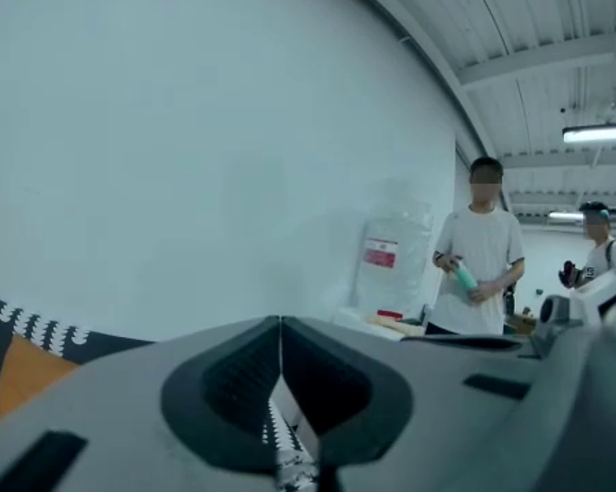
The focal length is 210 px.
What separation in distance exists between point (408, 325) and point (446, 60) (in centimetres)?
186.7

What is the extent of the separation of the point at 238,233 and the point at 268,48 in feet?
2.30

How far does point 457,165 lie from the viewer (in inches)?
74.10

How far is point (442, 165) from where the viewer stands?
4.598ft

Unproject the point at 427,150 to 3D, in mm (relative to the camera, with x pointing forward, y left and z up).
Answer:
(1239, -832, 628)

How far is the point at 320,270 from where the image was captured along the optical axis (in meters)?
0.82

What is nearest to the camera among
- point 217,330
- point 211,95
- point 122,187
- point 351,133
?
point 217,330

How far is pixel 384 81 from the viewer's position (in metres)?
0.93

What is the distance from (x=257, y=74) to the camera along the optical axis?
55.5 centimetres

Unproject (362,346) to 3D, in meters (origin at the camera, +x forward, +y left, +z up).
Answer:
(0.081, -0.023, -0.041)

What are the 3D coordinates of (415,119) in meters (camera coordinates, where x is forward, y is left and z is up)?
(1.126, -0.712, 0.786)

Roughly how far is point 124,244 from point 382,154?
3.661ft

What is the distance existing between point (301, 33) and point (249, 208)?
0.80 m

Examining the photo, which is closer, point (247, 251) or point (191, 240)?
point (191, 240)

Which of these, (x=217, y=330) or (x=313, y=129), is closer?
(x=217, y=330)

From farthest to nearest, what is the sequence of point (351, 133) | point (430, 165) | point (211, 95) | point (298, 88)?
point (430, 165) > point (351, 133) > point (298, 88) > point (211, 95)

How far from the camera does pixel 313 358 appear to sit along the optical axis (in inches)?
3.42

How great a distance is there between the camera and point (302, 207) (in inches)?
28.88

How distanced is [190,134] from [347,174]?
0.62 metres

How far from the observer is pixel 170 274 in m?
0.52

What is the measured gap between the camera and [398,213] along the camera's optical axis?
0.75 meters

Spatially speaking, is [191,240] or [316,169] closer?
[191,240]

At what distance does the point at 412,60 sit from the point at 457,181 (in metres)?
1.27
